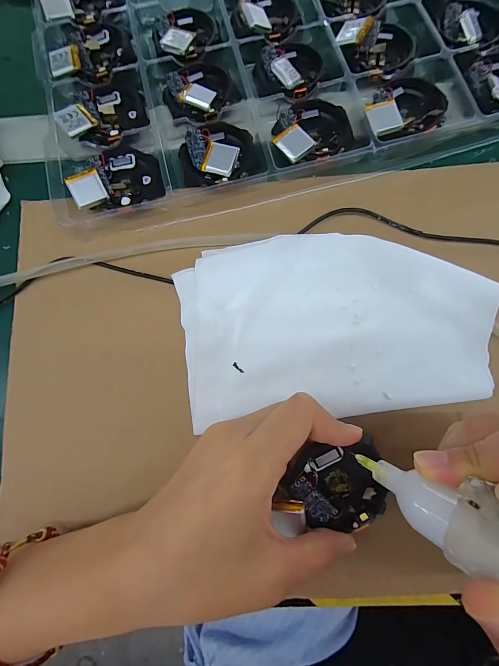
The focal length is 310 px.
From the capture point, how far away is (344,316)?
199 millimetres

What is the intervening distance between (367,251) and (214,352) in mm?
118

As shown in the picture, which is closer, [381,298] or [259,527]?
[259,527]

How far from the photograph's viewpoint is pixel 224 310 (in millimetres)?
200

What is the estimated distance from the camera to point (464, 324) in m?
0.186

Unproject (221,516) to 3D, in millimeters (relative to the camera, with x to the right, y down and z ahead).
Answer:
(-11, 74, 127)

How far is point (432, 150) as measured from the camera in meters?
0.217

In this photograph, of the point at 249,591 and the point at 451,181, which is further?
the point at 451,181

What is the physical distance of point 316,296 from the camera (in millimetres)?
202

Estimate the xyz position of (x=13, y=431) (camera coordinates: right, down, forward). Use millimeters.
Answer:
(-157, 65, 211)

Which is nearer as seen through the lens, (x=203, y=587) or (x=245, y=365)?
(x=203, y=587)

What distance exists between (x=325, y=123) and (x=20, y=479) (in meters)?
0.329

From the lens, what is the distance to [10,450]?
20.7cm

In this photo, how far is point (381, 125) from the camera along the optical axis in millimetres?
209

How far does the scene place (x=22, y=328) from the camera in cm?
21.8

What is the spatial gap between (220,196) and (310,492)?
0.639 ft

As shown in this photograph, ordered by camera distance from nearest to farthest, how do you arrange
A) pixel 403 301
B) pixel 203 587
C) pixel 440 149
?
1. pixel 203 587
2. pixel 403 301
3. pixel 440 149

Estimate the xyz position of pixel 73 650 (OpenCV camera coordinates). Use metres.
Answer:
(-0.445, 0.803, 0.809)

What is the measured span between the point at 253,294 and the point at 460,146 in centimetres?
18.7

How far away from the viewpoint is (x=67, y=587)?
13.6 centimetres

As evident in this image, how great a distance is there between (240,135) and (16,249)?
0.183 meters

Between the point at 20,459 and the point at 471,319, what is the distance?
0.305m

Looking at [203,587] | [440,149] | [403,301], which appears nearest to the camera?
[203,587]
